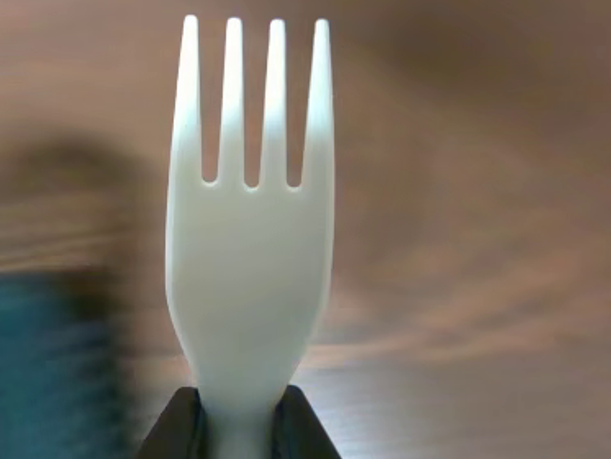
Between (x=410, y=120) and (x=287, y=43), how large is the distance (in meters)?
0.07

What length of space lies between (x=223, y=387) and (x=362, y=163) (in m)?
0.18

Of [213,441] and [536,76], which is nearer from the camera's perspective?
[213,441]

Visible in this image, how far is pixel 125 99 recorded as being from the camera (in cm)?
26.8

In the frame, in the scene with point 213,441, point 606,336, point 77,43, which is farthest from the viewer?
point 77,43

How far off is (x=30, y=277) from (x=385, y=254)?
18.7 centimetres

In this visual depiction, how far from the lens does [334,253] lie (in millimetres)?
259

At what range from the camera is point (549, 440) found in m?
0.25

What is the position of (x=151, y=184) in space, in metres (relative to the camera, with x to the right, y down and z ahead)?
(-0.080, -0.023, 0.267)

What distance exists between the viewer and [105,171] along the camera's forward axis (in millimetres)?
269

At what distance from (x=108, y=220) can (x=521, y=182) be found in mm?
200

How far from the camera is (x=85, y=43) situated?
0.27m

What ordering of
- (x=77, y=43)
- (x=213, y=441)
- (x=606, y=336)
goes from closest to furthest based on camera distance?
(x=213, y=441)
(x=606, y=336)
(x=77, y=43)

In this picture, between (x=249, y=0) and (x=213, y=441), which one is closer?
(x=213, y=441)

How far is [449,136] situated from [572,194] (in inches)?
2.29

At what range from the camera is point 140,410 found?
0.875 feet

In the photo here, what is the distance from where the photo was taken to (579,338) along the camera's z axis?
0.25 metres

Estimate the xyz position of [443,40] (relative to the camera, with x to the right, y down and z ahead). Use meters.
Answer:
(0.062, -0.087, 0.255)

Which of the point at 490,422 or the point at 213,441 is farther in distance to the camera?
the point at 490,422

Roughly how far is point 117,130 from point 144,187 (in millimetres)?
34

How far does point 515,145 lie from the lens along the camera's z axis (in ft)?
0.83

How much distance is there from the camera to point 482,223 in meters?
0.25

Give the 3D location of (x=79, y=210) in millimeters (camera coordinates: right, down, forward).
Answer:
(-120, -10, 270)
